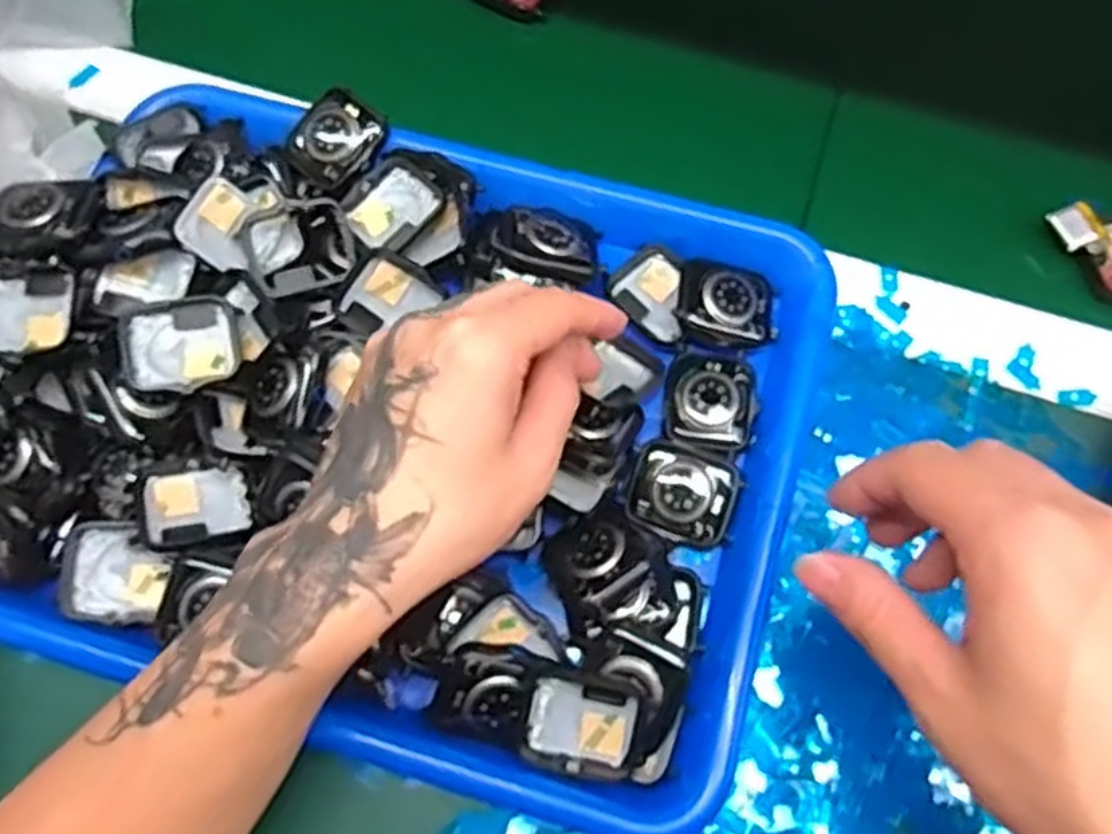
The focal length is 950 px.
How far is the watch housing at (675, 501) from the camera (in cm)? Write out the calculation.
Opposite edges: (630, 476), (733, 514)
Real span ≈ 4.4 cm
Span in the image = √((733 - 630)² + (514 - 476)²) = 110 px
Depth = focal length × real span / span in the image = 950 × 4.4 / 110 = 38.0 cm
